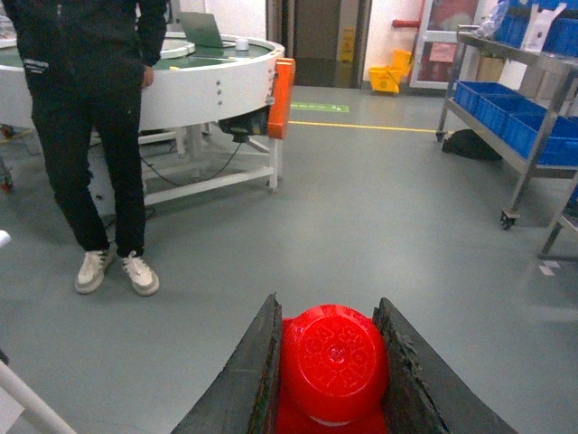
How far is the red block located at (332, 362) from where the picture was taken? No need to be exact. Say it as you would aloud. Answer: eight centimetres
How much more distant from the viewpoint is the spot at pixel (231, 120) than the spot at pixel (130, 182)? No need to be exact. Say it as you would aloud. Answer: fifty-five centimetres
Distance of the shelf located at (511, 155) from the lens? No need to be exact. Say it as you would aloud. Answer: two hundred ten centimetres
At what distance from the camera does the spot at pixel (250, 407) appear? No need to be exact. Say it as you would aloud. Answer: six centimetres
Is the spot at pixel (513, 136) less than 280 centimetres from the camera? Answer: yes
